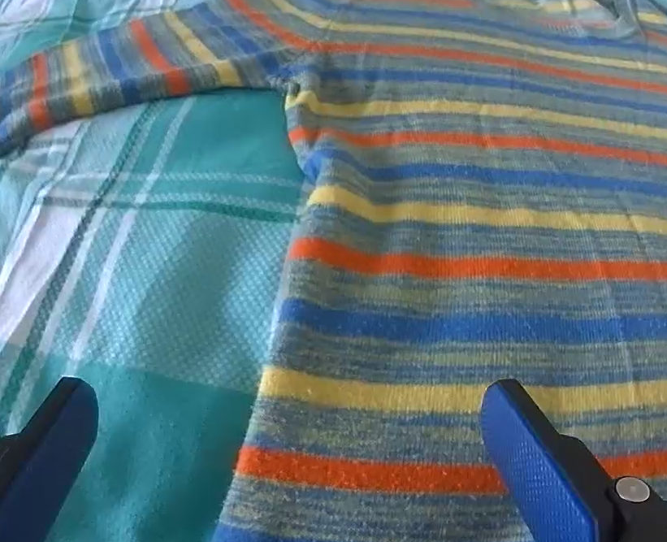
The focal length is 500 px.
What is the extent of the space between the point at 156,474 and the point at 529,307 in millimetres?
142

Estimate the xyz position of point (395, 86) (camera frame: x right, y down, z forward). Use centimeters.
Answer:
(3.5, -9.9, 25.8)

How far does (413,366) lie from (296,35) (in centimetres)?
22.3

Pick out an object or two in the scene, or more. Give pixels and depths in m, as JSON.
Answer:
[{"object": "teal plaid bedspread", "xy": [98, 266], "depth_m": 0.192}, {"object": "striped sweater", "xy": [560, 227], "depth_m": 0.197}]

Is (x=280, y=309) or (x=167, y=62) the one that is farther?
(x=167, y=62)

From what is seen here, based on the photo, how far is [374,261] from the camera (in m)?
0.188

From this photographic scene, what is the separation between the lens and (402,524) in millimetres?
138

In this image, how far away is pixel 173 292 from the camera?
184 millimetres

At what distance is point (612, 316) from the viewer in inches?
6.74

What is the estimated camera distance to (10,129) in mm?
242

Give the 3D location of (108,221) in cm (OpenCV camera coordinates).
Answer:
(-10.0, -2.1, 20.6)

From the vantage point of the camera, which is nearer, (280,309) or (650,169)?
(280,309)

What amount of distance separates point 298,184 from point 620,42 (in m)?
0.270

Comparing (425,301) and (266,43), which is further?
(266,43)

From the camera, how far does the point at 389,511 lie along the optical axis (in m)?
0.140

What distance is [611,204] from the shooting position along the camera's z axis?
8.03 inches

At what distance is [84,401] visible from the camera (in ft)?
0.338

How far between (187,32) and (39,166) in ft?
0.465
